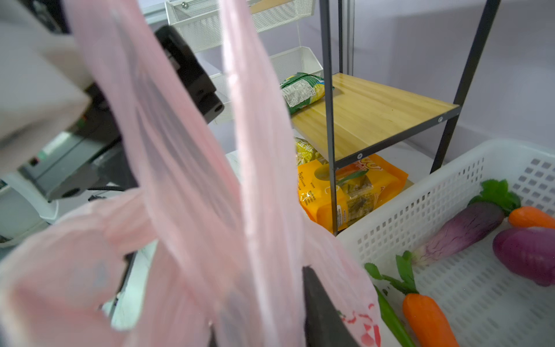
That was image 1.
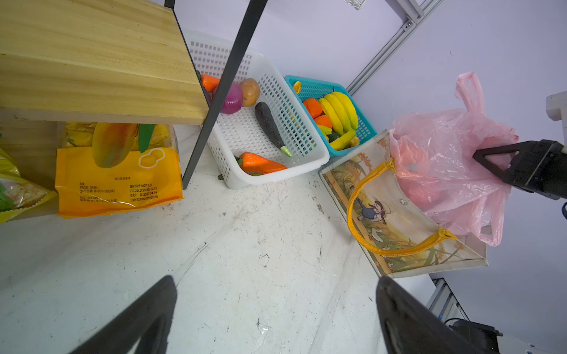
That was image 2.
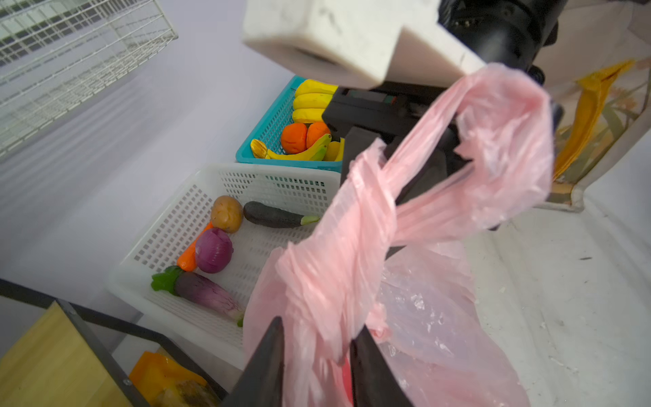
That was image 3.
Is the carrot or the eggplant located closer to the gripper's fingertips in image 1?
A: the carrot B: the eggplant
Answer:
A
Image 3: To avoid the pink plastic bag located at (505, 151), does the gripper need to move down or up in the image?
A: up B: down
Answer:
B
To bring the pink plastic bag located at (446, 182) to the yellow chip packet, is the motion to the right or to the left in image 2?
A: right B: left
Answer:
B
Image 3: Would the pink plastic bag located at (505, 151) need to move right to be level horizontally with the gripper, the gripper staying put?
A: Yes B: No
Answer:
B
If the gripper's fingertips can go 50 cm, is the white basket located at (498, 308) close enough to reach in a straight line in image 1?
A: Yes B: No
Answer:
A
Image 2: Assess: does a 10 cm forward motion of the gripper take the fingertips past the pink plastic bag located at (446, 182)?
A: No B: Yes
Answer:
A
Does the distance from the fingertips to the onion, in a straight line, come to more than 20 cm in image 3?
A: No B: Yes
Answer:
B
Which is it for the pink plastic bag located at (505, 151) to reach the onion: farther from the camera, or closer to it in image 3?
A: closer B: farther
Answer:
B
